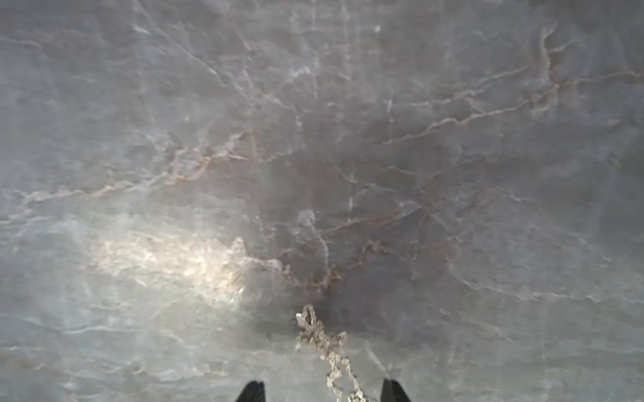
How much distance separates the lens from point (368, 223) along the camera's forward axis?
0.357 feet

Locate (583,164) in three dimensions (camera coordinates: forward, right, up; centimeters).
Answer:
(10.8, 8.7, 1.1)

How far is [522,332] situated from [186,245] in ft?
0.416

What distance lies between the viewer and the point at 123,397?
0.119 metres

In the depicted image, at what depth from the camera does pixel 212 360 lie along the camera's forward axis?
0.117 metres

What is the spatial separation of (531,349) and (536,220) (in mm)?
48

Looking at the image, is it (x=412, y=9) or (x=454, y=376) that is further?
(x=454, y=376)

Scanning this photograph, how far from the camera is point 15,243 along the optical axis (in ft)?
0.349

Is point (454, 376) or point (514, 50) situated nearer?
point (514, 50)

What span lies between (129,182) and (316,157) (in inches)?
2.41

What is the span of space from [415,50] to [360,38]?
0.66 inches

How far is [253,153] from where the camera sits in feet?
0.339

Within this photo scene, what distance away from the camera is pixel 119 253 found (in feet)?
0.355

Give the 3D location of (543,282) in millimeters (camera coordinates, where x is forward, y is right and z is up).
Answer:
(116, 80, -28)

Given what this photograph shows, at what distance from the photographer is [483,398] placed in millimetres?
125

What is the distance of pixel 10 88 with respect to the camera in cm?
9.7

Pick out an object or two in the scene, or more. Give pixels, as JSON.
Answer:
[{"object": "necklace", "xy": [336, 372]}]
